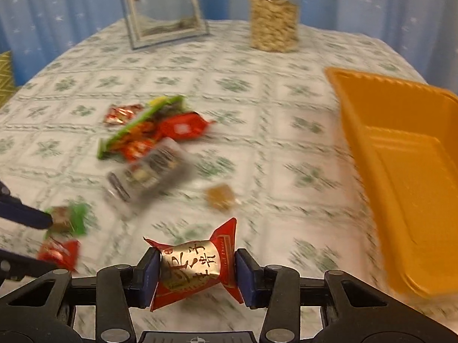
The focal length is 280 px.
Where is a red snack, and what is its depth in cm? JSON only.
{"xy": [190, 125], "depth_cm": 27.8}
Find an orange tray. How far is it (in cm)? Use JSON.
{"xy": [426, 159], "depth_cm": 24.9}
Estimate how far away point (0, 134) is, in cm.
35.2
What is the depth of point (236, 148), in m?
0.28
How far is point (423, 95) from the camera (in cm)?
25.1
